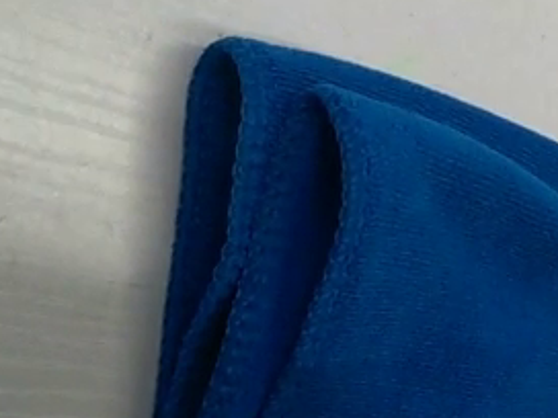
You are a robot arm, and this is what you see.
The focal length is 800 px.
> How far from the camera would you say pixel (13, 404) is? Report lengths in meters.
0.143 metres.
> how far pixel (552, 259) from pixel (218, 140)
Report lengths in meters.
0.086 metres.
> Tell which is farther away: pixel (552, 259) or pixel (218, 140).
Pixel (552, 259).
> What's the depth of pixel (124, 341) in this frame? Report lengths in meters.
0.154 metres.
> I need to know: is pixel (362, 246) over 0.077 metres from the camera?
Yes.
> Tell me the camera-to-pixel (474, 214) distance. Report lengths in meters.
0.172 metres.
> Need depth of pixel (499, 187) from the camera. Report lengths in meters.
0.174 metres.
